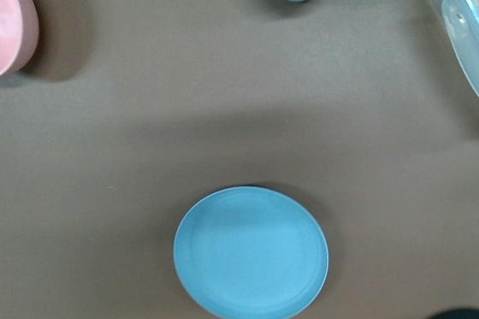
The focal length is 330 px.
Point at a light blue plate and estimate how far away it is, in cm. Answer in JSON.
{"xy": [251, 252], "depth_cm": 44.3}
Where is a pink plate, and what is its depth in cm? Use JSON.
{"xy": [15, 44], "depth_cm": 36.5}
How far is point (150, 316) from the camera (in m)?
0.49
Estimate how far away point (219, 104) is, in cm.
38.3
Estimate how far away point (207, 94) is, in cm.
38.0
